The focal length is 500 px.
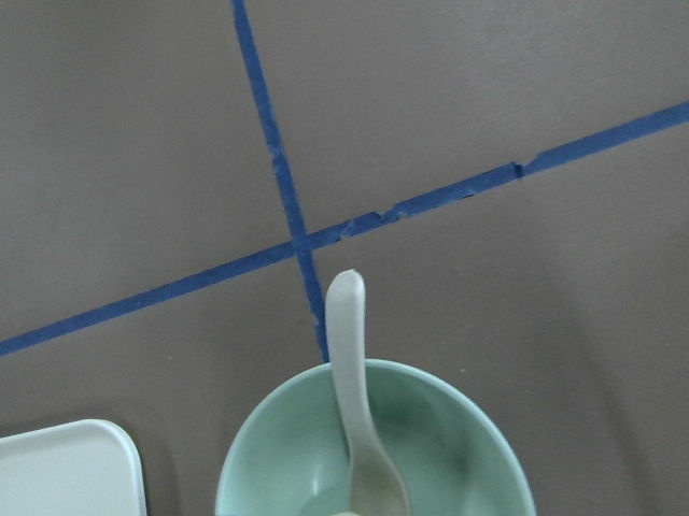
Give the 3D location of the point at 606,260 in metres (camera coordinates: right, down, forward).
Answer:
(0.130, 0.002, 0.248)

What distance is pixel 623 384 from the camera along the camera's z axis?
23.8 cm

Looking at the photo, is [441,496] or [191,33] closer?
[441,496]

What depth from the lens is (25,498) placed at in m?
0.316

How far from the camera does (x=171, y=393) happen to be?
0.988 ft

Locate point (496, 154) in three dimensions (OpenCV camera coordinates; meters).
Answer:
(0.082, -0.056, 0.271)

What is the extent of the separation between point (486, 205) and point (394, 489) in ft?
0.497

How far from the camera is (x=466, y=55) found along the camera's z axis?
11.16 inches

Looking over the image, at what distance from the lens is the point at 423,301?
0.884 feet

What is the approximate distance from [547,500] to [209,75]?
31.5 centimetres

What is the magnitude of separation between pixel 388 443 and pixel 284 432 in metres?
0.051

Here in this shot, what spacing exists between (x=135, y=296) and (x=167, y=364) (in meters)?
0.050

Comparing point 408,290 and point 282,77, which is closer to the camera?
point 408,290

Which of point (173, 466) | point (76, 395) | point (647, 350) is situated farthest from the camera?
point (76, 395)

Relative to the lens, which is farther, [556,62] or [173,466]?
[173,466]

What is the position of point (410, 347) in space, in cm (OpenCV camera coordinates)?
(3.5, 4.9, 26.7)

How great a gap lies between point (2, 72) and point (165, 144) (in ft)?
0.550

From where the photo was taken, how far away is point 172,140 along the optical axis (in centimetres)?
32.9

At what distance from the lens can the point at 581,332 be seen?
24.6cm

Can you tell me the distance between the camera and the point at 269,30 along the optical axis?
32.1 centimetres

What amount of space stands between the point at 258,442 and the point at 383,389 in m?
0.064

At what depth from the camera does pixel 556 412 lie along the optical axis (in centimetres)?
24.4

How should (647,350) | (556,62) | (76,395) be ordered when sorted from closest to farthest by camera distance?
(647,350) < (556,62) < (76,395)
